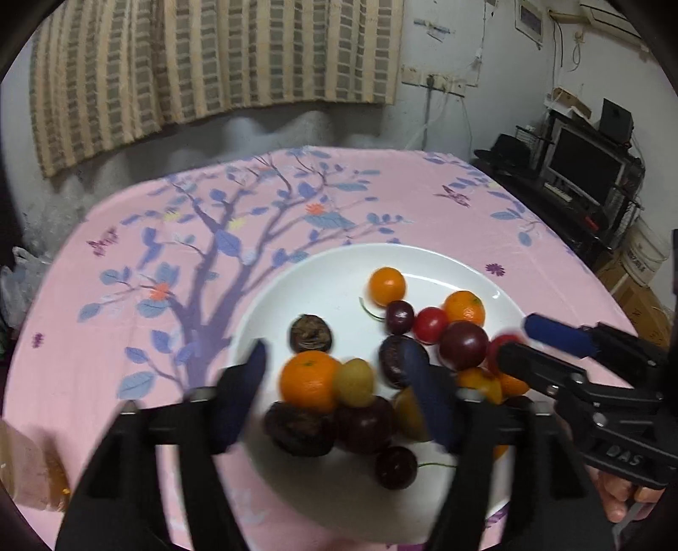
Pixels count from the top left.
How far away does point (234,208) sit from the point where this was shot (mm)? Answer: 348 millimeters
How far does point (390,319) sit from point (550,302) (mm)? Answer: 229 millimeters
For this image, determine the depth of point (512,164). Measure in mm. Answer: 872 millimeters
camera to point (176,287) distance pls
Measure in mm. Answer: 245 millimeters
